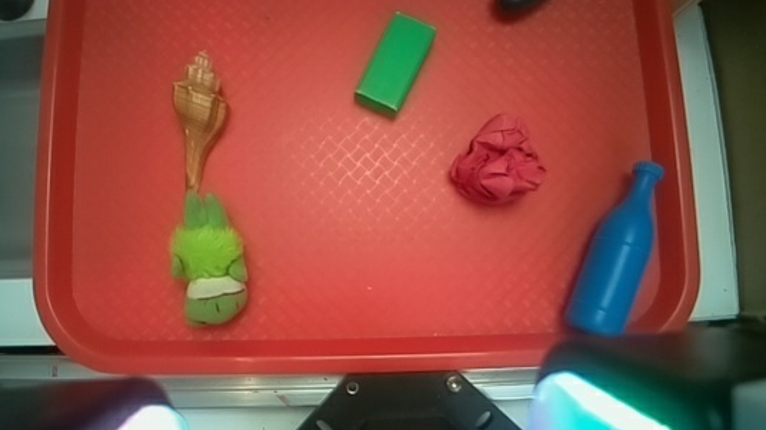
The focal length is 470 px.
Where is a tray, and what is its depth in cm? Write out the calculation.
Position in the image: (76, 150)
Opposite edges: (39, 143), (685, 131)
Apparent size = sqrt((685 - 39)^2 + (143 - 131)^2) = 646 px
Real size ≈ 41.3 cm
Distance from the camera = focal length * real size / apparent size = 470 * 41.3 / 646 = 30.0 cm
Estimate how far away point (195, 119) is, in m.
0.282
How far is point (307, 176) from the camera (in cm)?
30.3
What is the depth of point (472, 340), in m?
0.293
